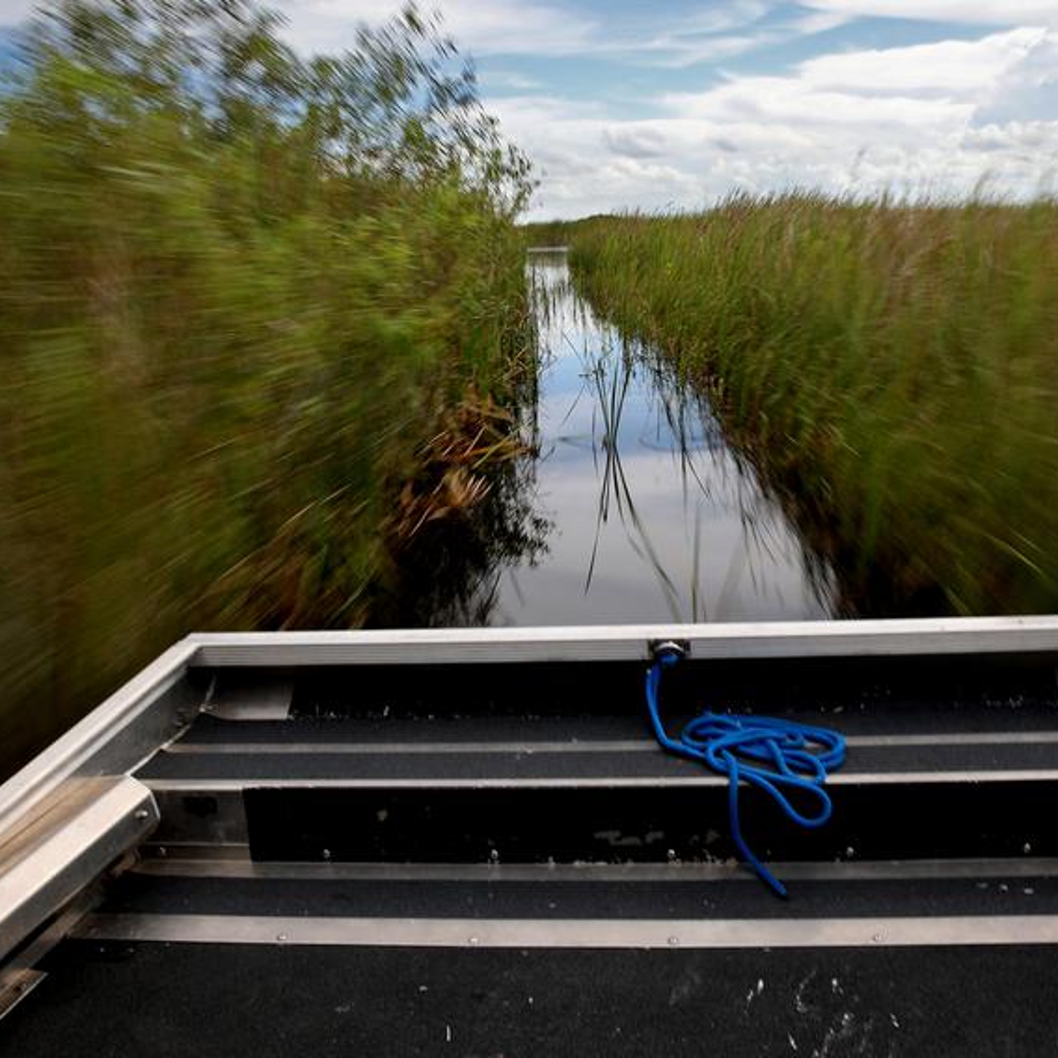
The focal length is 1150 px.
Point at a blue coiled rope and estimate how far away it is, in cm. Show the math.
Location: (753, 759)
Endpoints: (647, 678), (831, 816)
Apparent size = sqrt((831 - 647)^2 + (816 - 678)^2) = 230 px
Physical size: about 38.0 cm
Depth = focal length * physical size / apparent size = 1150 * 38.0 / 230 = 190.0 cm
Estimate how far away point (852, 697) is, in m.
2.08
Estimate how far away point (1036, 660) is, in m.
2.07
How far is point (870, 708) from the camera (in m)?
2.06
